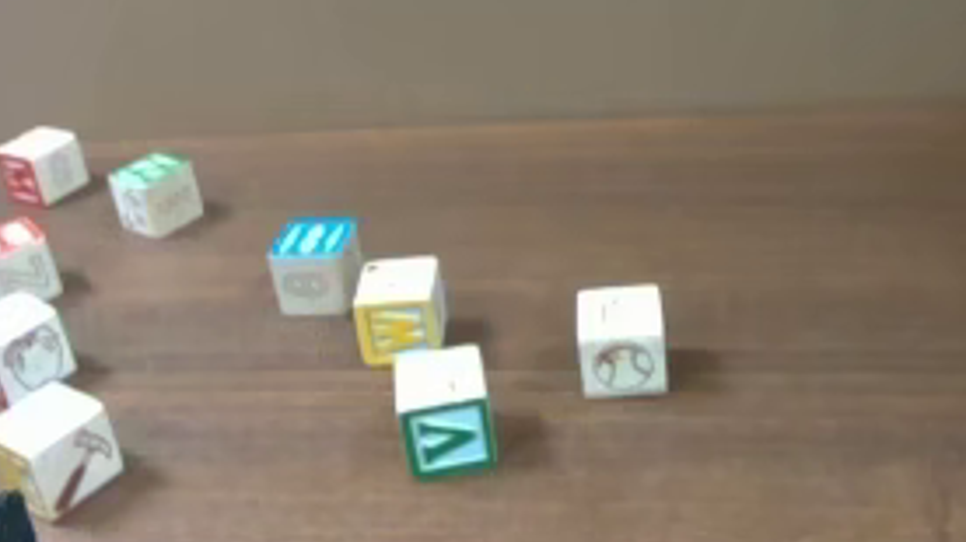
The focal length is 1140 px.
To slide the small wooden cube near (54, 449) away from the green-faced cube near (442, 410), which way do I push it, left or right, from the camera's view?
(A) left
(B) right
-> A
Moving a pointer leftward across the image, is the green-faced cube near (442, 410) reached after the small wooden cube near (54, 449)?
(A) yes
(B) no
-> B
